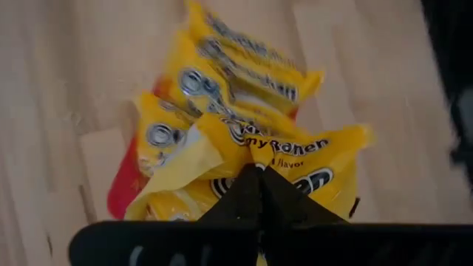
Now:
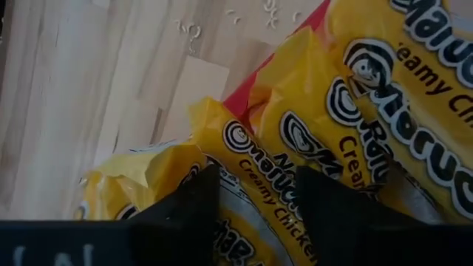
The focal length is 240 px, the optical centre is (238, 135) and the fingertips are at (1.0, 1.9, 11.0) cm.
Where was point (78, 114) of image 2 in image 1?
out of view
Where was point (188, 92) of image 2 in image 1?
[97, 159]
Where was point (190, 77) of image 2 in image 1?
[91, 148]
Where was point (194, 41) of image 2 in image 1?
[80, 123]
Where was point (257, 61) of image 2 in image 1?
[134, 112]
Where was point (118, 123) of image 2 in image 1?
[41, 222]
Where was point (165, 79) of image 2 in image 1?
[71, 161]
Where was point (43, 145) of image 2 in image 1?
out of view
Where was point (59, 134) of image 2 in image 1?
out of view
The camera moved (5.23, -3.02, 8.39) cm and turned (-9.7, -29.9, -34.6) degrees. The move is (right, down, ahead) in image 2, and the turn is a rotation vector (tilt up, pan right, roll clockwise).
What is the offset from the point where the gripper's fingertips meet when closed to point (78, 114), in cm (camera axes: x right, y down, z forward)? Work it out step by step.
Same point in image 1: out of view, so can't triangulate
Depth ≈ 23.2 cm
Right of the camera ≈ -15.6 cm
Down from the camera ≈ -2.1 cm
Offset = (right, down, depth) − fingertips = (-15.6, -2.1, 23.2) − (1.0, 1.9, 11.0) = (-16.6, -4.0, 12.2) cm
Between the fingers? no
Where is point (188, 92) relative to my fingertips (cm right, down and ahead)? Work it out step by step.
Same point in image 1: (97, 159)
Lens distortion: small
Without the rotation = (97, 159) rotated by (9.7, 29.9, 34.6) degrees = (249, 80)
Parallax in x = 249 − 188 = 61 px
Pixels from centre = 249 − 238 = 11 px
Depth = (focal length × move right − pixels from centre × move ahead) ÷ parallax = (240 × 5.23 − 11 × 8.39) ÷ 61 = (1255.2 − 92.29) ÷ 61 = 1162.91 ÷ 61 = 19.1 cm
Right of the camera = (x − centre x) × depth ÷ focal length = (188 − 238) × 19.1 ÷ 240 = -4.0 cm
Down from the camera = (y − centre y) × depth ÷ focal length = (92 − 135) × 19.1 ÷ 240 = -3.4 cm
Offset = (right, down, depth) − fingertips = (-4.0, -3.4, 19.1) − (1.0, 1.9, 11.0) = (-5.0, -5.3, 8.1) cm
Between the fingers? no
